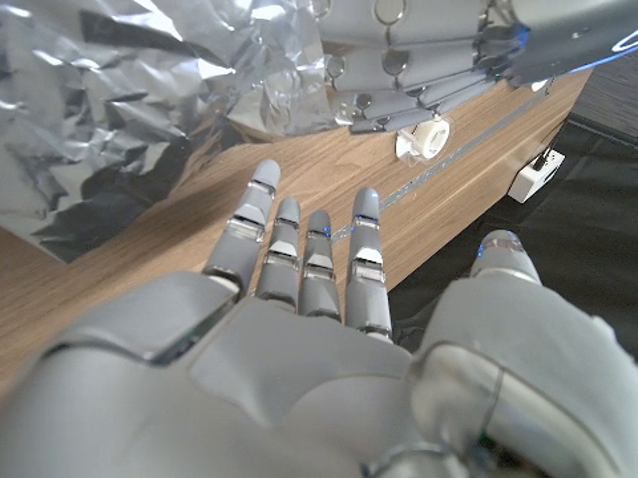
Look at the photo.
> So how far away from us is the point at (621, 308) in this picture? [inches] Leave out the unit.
19
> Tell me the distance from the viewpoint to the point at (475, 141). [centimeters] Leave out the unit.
44
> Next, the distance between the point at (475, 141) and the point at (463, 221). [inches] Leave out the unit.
9
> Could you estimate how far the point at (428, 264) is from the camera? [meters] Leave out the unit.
0.62
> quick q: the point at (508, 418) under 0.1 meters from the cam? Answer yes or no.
Yes
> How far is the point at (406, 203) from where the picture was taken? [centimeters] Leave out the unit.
42
